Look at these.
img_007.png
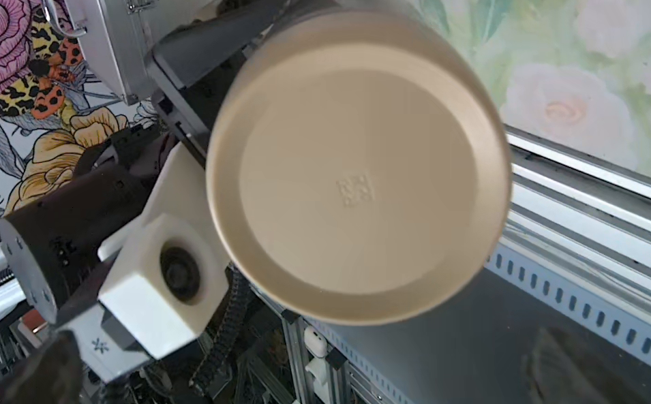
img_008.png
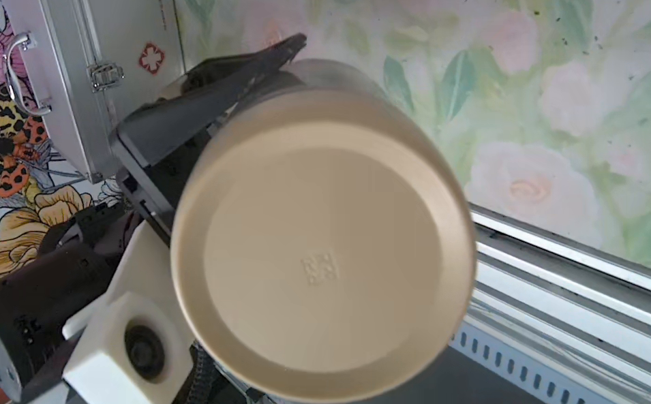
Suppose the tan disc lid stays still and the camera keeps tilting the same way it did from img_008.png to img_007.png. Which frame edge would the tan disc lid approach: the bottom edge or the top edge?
the top edge
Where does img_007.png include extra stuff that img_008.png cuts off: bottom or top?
bottom
